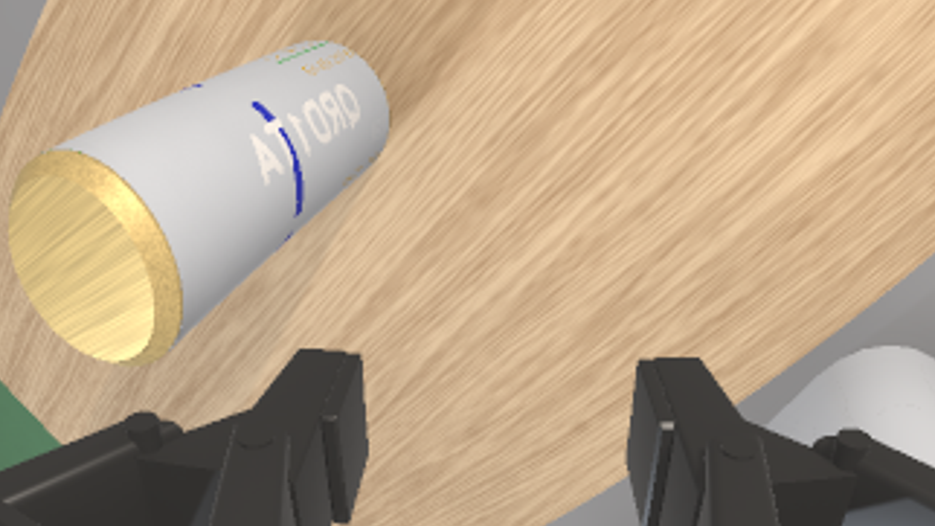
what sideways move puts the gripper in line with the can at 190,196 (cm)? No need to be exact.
7 left
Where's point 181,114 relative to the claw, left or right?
left
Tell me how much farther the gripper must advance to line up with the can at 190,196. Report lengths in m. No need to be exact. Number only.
0.04
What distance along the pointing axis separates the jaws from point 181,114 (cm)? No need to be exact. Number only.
7
